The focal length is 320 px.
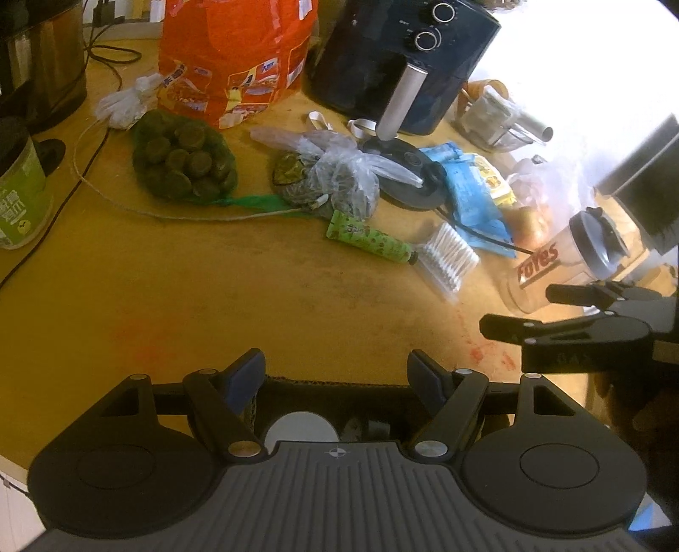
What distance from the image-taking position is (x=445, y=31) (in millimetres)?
304

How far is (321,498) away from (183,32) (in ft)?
1.212

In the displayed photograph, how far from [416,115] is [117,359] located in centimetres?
52.0

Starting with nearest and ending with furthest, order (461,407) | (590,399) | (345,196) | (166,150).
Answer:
(461,407) → (166,150) → (345,196) → (590,399)

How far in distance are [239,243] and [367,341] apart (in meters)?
0.158

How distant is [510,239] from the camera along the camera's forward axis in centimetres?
44.6

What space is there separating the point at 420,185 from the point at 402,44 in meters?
0.207

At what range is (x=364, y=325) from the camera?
30.9cm

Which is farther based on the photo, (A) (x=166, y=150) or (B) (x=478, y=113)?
(B) (x=478, y=113)

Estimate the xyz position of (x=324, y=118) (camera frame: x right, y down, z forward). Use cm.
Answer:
(-1.8, -24.2, 41.9)

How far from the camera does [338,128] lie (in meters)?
0.437

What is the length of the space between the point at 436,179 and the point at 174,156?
1.101 ft

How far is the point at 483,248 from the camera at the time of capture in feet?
1.382

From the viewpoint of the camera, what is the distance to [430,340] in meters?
0.327

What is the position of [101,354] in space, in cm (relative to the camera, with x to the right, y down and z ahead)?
(-19.9, 6.0, 20.8)

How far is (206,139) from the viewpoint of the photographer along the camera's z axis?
0.290 m

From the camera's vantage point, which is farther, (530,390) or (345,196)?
(345,196)

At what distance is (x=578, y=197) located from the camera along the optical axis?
16.17 inches

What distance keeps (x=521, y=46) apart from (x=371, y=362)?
31.20 inches

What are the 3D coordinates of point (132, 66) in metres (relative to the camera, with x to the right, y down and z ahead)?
(-0.362, -0.384, 0.371)

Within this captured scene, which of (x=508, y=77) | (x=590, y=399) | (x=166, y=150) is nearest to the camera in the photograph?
(x=166, y=150)

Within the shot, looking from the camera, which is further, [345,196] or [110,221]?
[345,196]

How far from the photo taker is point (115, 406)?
0.070 m
